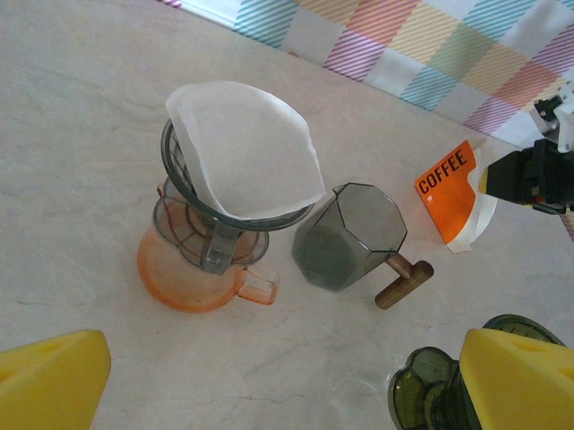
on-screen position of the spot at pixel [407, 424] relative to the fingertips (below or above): below
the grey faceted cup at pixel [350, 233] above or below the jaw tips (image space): above
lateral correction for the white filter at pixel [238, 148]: left
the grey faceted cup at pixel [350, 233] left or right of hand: right
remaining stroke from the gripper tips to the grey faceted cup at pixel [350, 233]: 21.8 centimeters
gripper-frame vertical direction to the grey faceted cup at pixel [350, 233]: down
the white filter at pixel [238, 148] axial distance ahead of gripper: 16.4 centimeters
